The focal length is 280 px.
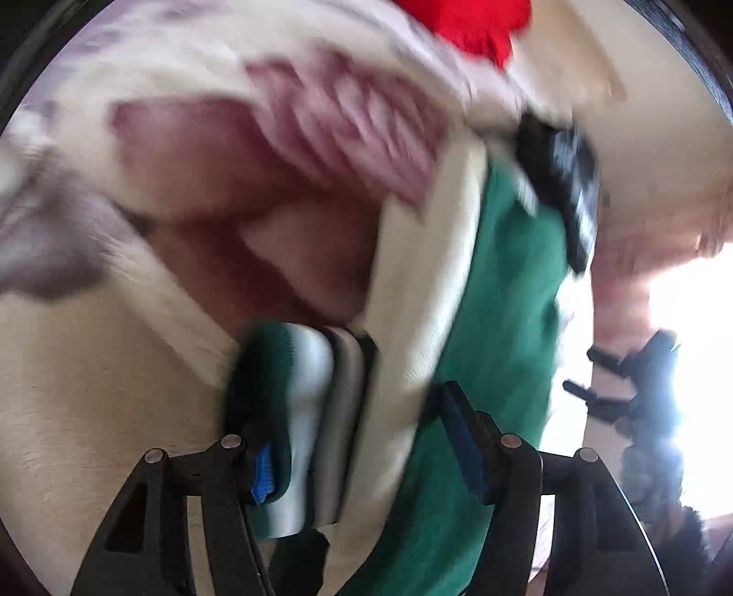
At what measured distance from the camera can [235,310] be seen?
15.6 centimetres

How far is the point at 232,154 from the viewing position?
169mm

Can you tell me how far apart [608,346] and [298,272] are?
1496 mm

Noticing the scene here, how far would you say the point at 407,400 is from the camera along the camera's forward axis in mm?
102

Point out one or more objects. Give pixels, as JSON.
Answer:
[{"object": "striped white-and-dark cuff", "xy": [316, 413]}, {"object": "green garment", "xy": [500, 321]}]

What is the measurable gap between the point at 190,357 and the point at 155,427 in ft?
0.165

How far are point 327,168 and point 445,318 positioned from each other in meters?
0.172

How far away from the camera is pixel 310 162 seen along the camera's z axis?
206mm

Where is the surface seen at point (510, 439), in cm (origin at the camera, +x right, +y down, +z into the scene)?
(4.3, 3.9, 7.2)

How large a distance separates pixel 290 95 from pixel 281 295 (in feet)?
0.644

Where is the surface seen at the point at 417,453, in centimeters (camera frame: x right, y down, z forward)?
(2.1, 5.8, 10.6)

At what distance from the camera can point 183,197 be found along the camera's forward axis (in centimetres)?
14.6

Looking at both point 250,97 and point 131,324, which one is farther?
point 250,97

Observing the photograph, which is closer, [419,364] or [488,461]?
[488,461]

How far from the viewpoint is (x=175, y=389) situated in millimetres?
132

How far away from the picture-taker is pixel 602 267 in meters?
1.162

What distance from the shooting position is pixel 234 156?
0.169m

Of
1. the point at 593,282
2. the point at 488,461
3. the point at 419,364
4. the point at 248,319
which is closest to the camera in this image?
the point at 488,461
